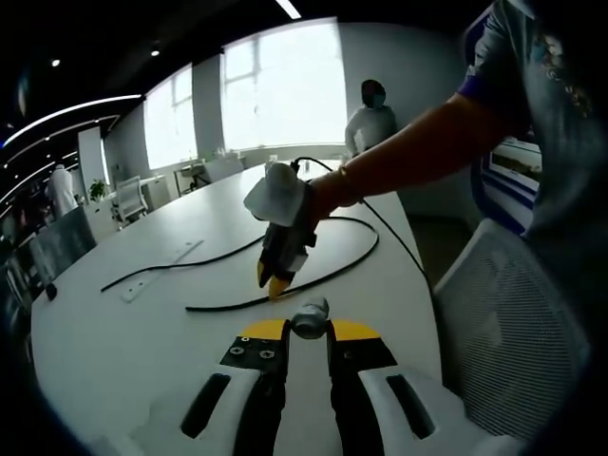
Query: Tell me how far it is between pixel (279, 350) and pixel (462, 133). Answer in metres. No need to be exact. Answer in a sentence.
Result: Pixel (462, 133) lies at a distance from pixel (279, 350) of about 0.28 m.
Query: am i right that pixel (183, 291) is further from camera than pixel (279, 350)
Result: yes
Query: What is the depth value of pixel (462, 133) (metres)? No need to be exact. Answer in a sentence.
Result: From where the picture was taken, pixel (462, 133) is about 0.17 m away.
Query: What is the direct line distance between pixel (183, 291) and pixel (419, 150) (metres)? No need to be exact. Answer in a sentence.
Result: Taking depth into account, pixel (183, 291) and pixel (419, 150) are 0.47 m apart.
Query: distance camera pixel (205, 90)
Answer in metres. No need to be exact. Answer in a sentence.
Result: The distance from the camera to pixel (205, 90) is 2.53 m.
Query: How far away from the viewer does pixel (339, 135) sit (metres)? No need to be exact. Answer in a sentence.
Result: Relative to the camera, pixel (339, 135) sits at a depth of 2.29 m.
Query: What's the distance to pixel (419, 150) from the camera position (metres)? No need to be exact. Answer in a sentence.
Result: The image puts pixel (419, 150) at a depth of 0.20 m.
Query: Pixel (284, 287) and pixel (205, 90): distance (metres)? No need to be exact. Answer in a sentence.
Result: The segment joining pixel (284, 287) and pixel (205, 90) has a length of 3.76 m.
